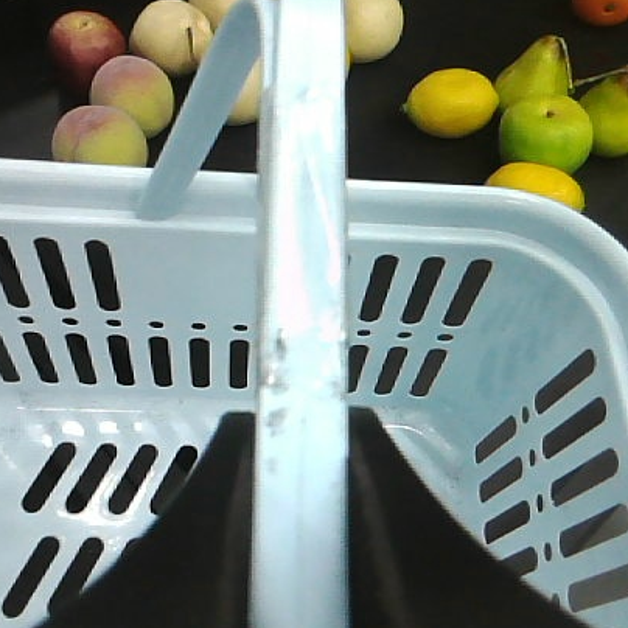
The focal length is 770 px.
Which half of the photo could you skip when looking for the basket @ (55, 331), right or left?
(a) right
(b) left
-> (a) right
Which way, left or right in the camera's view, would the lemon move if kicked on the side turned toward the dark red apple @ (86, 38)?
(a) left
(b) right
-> (b) right
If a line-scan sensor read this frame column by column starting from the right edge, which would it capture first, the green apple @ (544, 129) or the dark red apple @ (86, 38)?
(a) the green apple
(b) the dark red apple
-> (a) the green apple
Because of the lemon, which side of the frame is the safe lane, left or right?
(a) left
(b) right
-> (a) left
